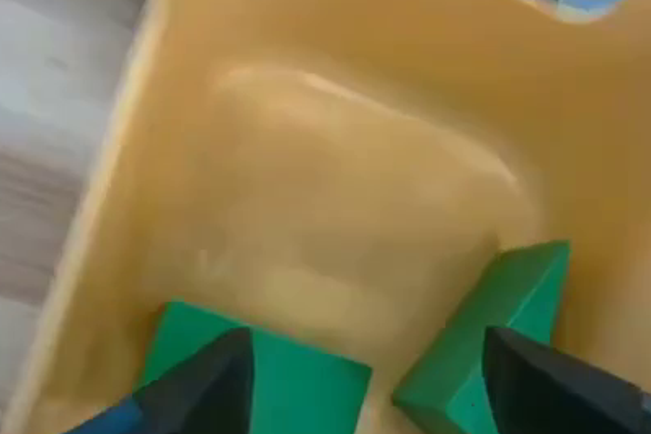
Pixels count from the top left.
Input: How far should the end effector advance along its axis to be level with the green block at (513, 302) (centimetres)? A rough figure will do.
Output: 3
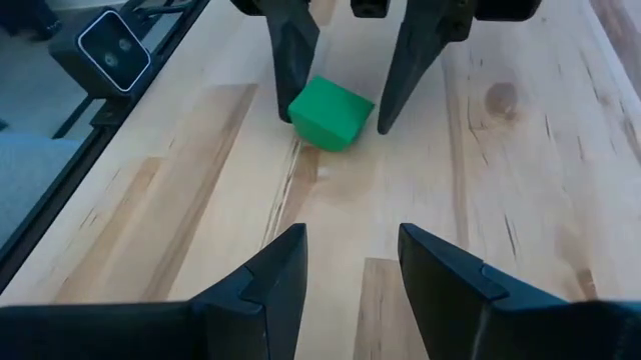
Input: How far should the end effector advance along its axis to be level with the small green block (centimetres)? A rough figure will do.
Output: 8
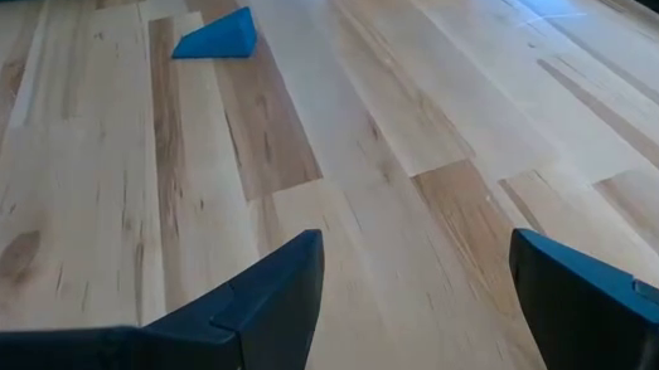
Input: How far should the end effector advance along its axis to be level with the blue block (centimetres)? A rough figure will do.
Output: 22
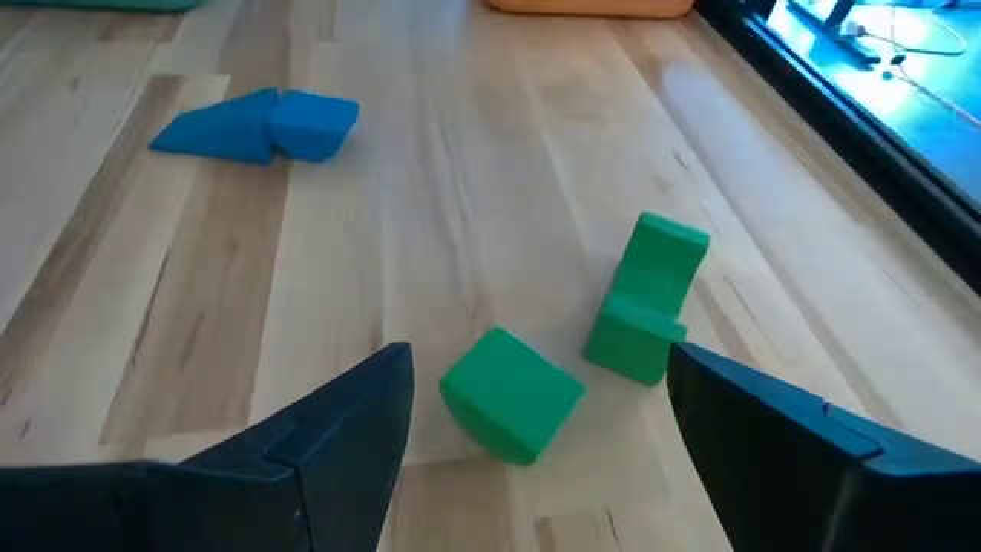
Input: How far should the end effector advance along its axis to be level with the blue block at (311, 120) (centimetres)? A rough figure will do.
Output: 16
